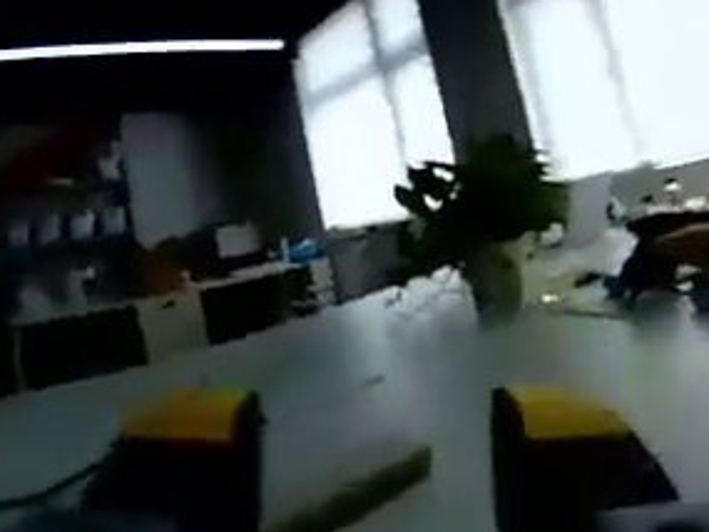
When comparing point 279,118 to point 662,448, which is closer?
point 662,448

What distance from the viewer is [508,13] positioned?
8.619 ft

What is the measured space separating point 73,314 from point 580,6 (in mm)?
3335

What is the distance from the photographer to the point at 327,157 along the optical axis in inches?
173.53

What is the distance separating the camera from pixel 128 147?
4750mm

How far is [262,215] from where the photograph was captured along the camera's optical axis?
17.547 feet

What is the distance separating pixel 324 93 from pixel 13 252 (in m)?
3.191

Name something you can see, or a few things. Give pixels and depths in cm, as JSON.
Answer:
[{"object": "white table", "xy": [615, 369], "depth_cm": 56.8}, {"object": "plant", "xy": [483, 215], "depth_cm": 109.5}]

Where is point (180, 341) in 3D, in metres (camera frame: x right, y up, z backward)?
(-1.000, -0.465, -2.894)

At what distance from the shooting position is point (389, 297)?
1497 millimetres

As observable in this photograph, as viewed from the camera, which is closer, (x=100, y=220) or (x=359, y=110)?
(x=359, y=110)

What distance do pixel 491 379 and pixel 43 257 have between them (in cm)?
462.3

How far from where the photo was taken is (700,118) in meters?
1.952

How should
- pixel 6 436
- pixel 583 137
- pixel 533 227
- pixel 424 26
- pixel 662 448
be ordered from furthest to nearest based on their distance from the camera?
pixel 424 26 → pixel 583 137 → pixel 533 227 → pixel 6 436 → pixel 662 448

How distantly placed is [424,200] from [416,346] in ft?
1.318

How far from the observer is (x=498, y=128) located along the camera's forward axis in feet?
9.571

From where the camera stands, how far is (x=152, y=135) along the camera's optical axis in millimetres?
4891

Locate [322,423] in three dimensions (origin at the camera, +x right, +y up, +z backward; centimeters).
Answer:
(-4.2, -20.4, -64.8)
